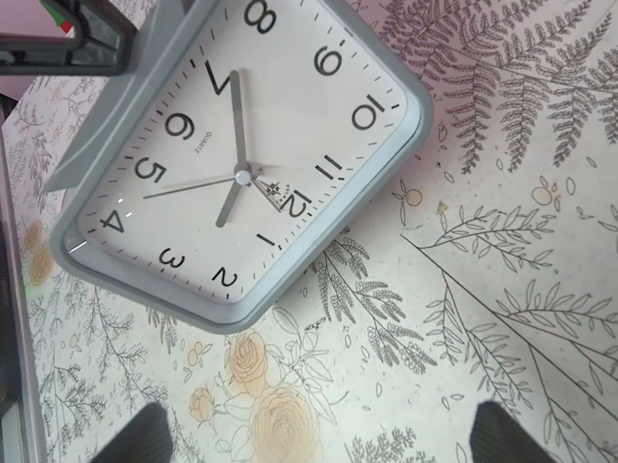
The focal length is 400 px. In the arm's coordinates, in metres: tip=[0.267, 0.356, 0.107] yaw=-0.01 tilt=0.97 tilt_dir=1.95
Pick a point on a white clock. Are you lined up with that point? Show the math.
White clock: pixel (232, 151)
Where the gripper would land if lowered vertically: (429, 413)
Offset right in the image ≈ -0.045 m
Offset up in the image ≈ 0.088 m
Image right, in the arm's axes = (cos(yaw), sin(yaw)) = (cos(-0.01), sin(-0.01)) = (1.000, -0.010)
Image up, in the arm's axes = (-sin(yaw), cos(yaw)) = (0.010, 1.000)
Move = offset right * image right + offset up * image up = -0.045 * (1.000, -0.010) + 0.088 * (0.010, 1.000) = (-0.044, 0.088) m
New position = tip + move = (0.267, 0.356) + (-0.044, 0.088) = (0.223, 0.444) m
Length of the move = sqrt((-0.044)^2 + 0.088^2) = 0.098 m
Lined up (within 0.02 m)? 0.098 >= 0.02, so no
